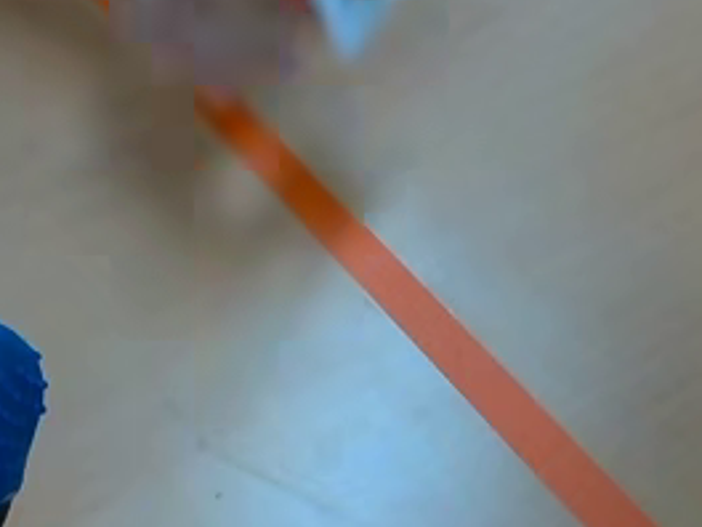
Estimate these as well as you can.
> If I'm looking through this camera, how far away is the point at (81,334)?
379 millimetres
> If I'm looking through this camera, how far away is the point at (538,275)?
405 millimetres
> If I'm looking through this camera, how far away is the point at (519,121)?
467 millimetres
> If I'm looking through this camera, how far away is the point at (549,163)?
449 millimetres
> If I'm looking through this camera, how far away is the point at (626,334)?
387 millimetres
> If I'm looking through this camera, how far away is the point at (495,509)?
335 millimetres
